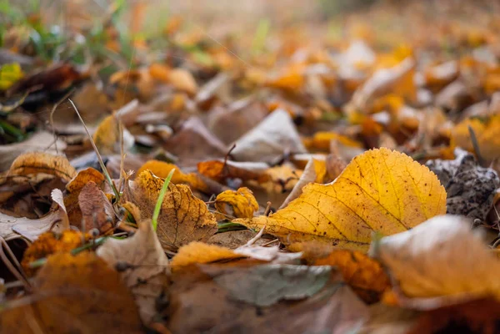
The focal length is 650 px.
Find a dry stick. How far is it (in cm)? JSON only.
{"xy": [97, 154], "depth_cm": 24.9}
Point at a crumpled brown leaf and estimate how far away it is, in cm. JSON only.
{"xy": [140, 266], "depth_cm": 21.7}
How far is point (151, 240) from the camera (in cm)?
21.9
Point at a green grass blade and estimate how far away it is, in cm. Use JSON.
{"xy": [161, 199], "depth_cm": 23.2}
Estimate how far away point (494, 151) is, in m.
0.33
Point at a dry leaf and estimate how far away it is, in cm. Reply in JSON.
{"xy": [360, 202], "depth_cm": 24.5}
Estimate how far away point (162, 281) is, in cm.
21.8
